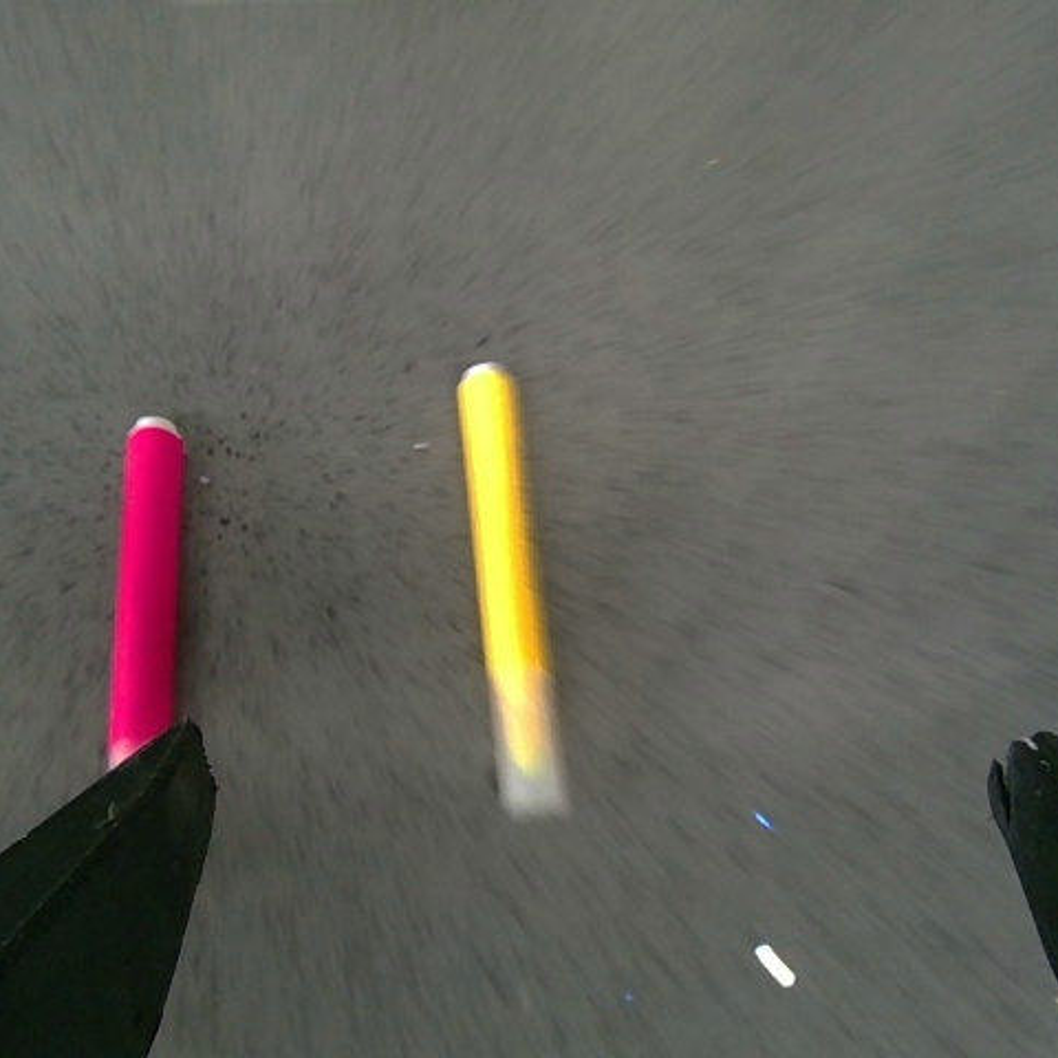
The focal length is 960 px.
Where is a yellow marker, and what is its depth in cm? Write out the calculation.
Position in the image: (510, 552)
Opposite edges: (483, 365), (536, 816)
Size in pixels = √((536 - 483)² + (816 - 365)²) = 454 px
Real size ≈ 13.6 cm
Distance from the camera = focal length · real size / size in pixels = 960 · 13.6 / 454 = 28.8 cm
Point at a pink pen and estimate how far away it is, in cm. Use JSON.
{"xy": [150, 585], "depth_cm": 26.7}
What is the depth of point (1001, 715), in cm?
26.8
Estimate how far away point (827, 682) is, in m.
0.271
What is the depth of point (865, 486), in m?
0.299
